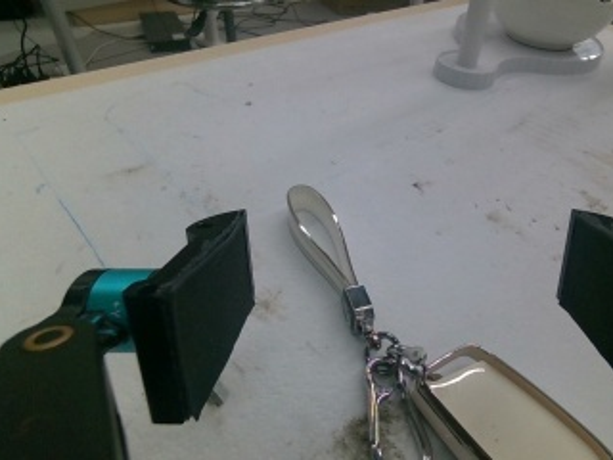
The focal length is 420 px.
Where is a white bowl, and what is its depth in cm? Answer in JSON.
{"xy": [548, 23], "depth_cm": 40.8}
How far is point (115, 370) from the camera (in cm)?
16.2
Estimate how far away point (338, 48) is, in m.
0.426
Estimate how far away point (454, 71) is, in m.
0.377
